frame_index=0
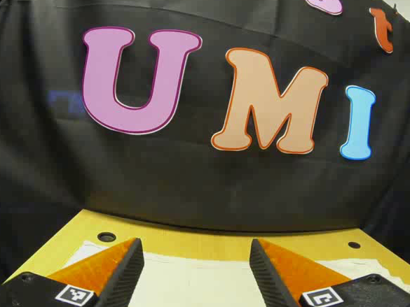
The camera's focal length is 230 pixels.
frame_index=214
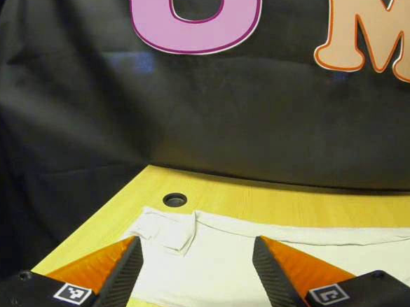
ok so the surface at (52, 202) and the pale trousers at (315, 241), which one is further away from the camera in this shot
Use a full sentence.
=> Of the surface at (52, 202) and the pale trousers at (315, 241), the one farther from the camera is the surface at (52, 202).
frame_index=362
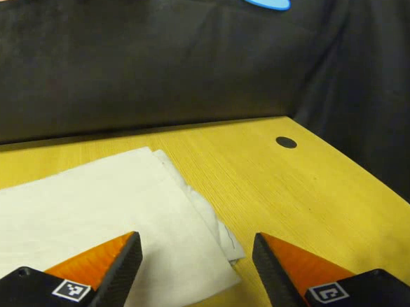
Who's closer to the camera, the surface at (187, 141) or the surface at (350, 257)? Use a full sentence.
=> Between the surface at (187, 141) and the surface at (350, 257), the one closer to the camera is the surface at (350, 257).
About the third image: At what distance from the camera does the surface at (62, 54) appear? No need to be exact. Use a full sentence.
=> The surface at (62, 54) has a depth from the camera of 11 inches.
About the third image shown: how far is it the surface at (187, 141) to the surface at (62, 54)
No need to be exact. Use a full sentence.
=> In the real scene, the surface at (187, 141) and the surface at (62, 54) are separated by 12 inches, point to point.
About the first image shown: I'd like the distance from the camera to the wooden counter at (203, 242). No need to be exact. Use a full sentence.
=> The wooden counter at (203, 242) has a depth from the camera of 23 inches.
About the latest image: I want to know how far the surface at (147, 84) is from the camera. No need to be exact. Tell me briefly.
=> The surface at (147, 84) is at a depth of 15 inches.
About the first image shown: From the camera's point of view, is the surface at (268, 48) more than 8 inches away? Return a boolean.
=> true
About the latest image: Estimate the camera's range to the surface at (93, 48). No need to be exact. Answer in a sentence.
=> The distance from the camera to the surface at (93, 48) comes out to 11 inches.
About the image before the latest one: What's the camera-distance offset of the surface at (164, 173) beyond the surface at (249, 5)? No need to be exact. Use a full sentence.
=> Measured from the camera, the surface at (164, 173) sits behind the surface at (249, 5) by 11 inches.
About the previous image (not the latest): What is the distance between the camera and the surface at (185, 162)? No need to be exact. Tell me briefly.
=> The depth of the surface at (185, 162) is 22 inches.
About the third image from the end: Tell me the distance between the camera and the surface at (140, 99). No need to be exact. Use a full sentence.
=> The surface at (140, 99) has a depth from the camera of 21 inches.
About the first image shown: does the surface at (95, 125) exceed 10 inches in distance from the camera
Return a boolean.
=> true
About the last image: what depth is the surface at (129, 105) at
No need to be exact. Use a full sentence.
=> As far as I can tell, the surface at (129, 105) is 16 inches from the camera.
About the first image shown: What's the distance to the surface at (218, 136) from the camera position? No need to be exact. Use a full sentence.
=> The distance from the camera to the surface at (218, 136) is 22 inches.
